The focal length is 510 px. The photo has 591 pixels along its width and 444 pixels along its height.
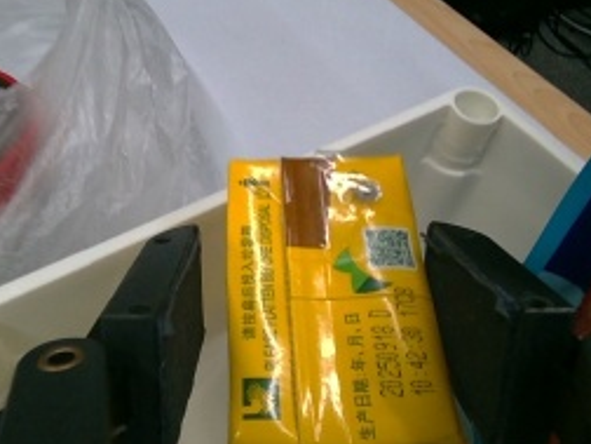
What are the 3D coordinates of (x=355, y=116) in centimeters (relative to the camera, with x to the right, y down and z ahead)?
(3.4, -6.0, 29.3)

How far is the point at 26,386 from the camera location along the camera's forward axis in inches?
2.33

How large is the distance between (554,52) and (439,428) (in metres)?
1.760

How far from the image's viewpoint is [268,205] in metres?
0.105

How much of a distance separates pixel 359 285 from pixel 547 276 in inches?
2.62

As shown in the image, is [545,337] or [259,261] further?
[259,261]

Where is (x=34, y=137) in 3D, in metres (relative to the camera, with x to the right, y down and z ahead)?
(-0.078, -0.025, 0.148)

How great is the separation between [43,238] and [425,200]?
5.52 inches

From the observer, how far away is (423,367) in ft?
0.289

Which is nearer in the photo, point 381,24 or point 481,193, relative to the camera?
point 481,193

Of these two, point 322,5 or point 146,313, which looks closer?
point 146,313

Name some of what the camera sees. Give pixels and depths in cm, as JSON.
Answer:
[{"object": "yellow drink carton", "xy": [327, 323], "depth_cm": 9.1}]

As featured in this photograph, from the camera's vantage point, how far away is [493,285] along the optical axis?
0.076 metres

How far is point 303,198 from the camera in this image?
10.7 centimetres

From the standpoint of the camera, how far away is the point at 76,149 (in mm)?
155

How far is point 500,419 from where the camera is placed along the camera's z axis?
7.3 centimetres

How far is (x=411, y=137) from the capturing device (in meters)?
0.180

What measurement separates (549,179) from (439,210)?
0.147 ft
